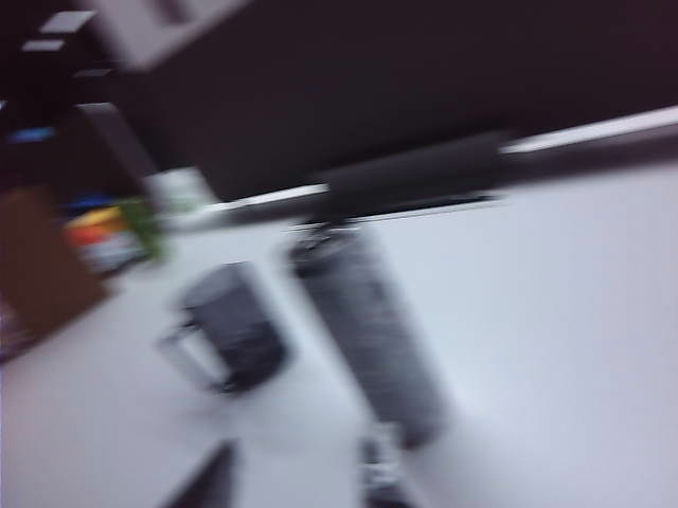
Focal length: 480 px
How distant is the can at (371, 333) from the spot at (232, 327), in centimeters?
My estimate is 19.1 centimetres.
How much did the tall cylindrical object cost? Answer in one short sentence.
I can't tell its price from the photo.
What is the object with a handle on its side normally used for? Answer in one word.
Drinking
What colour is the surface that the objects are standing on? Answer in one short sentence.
The surface is white.
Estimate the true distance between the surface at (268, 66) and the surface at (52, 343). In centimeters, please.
Close to 60.1 centimetres.
